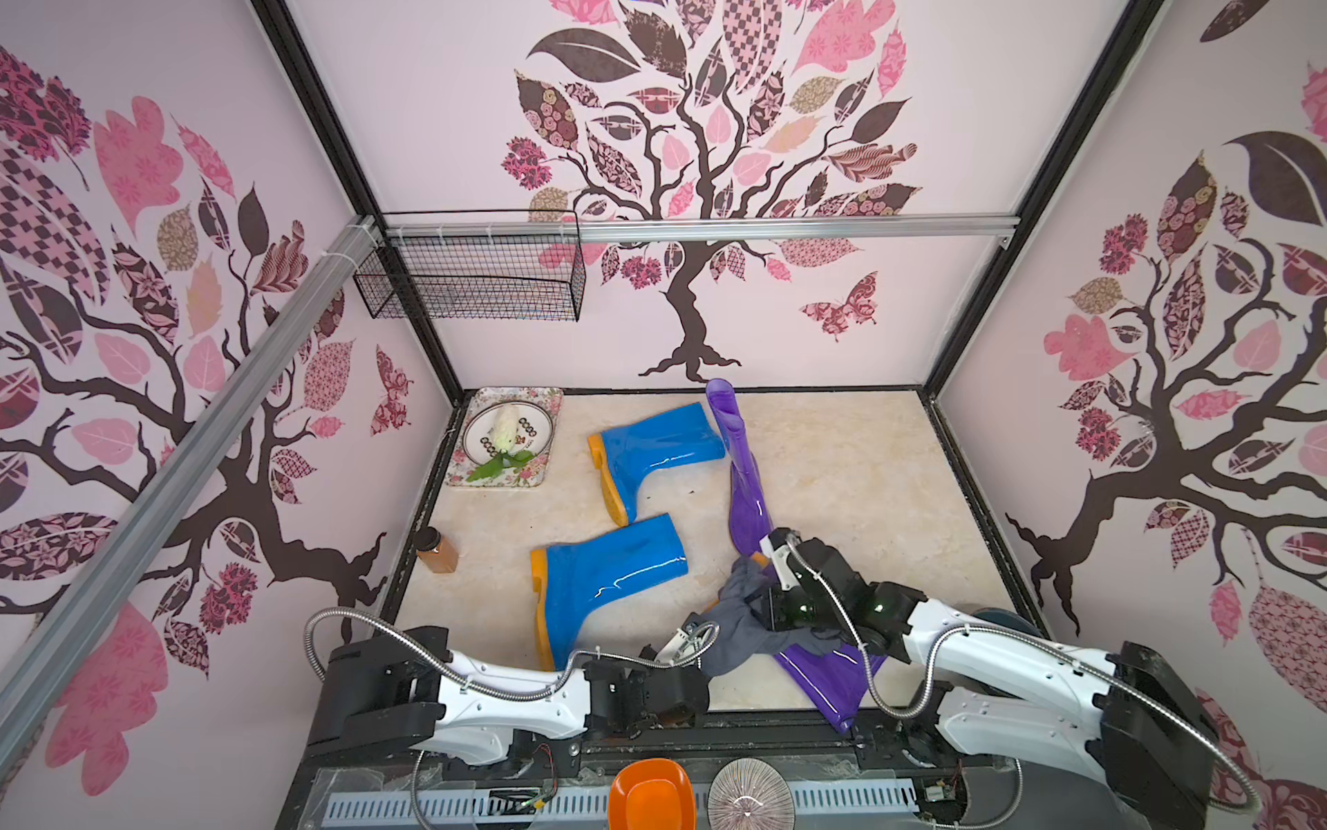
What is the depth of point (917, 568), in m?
0.94
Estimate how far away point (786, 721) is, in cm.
78.4
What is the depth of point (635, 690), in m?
0.61
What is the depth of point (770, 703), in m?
0.80
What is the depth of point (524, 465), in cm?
107.6
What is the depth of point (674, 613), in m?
0.89
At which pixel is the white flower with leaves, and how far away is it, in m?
(505, 421), 1.108 m
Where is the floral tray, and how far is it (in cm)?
(464, 466), 108.6 cm
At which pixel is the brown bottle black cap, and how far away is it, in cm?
(438, 553), 87.6 cm
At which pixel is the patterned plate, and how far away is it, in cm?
(534, 429), 114.5 cm
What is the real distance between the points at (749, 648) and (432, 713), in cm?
46.5
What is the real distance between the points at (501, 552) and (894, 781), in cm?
74.6
